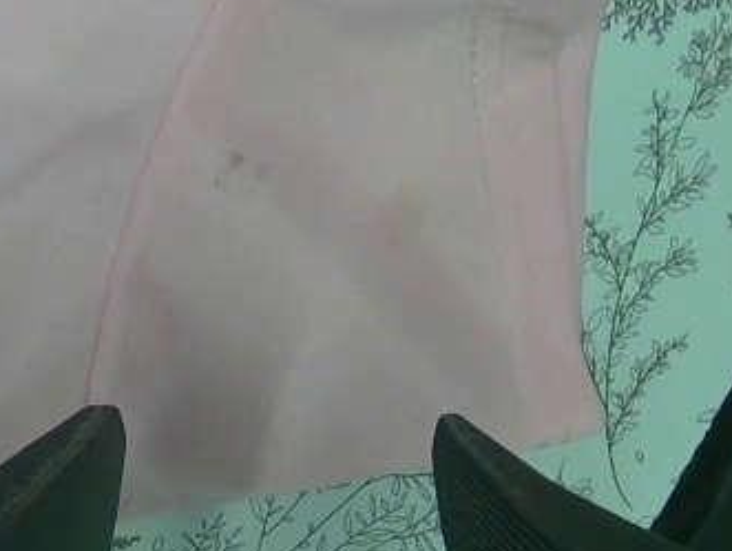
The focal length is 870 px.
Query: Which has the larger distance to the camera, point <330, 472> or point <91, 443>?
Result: point <330, 472>
